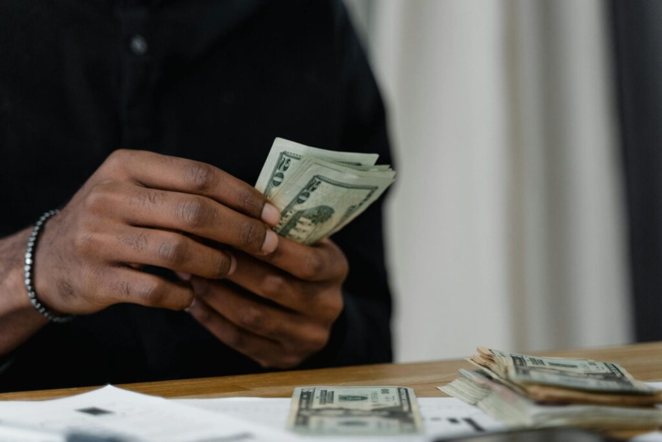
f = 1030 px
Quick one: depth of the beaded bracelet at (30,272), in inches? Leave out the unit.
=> 25.5
